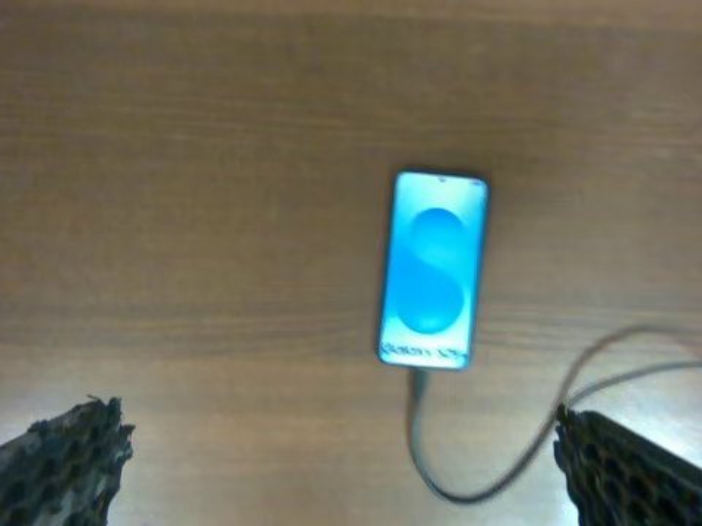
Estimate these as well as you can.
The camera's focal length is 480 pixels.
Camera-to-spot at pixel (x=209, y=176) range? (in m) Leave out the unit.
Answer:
0.380
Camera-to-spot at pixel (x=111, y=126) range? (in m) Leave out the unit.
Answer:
0.373
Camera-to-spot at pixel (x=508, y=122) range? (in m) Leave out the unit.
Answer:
0.388
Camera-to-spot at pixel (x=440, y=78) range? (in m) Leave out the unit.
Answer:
0.383
